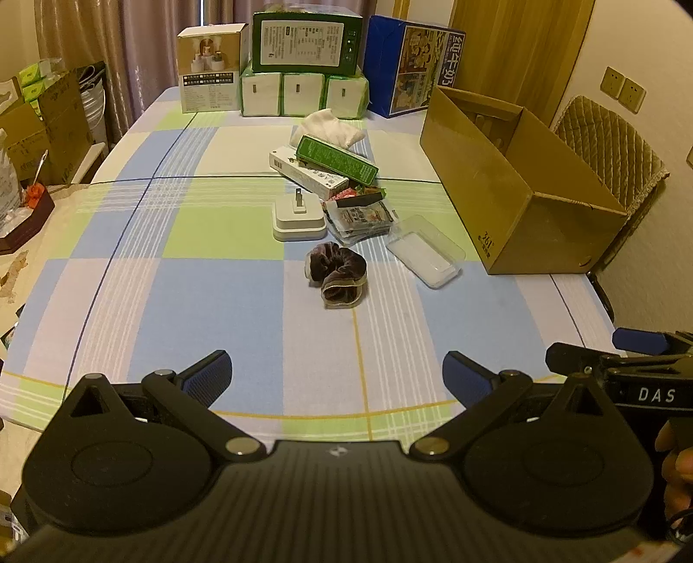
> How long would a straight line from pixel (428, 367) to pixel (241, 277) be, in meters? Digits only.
0.212
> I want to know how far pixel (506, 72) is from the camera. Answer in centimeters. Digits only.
74.2
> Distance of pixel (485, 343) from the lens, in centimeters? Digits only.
31.4
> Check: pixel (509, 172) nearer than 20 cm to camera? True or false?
False
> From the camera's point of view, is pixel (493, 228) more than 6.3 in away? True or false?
True
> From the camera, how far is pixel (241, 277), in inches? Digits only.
13.2
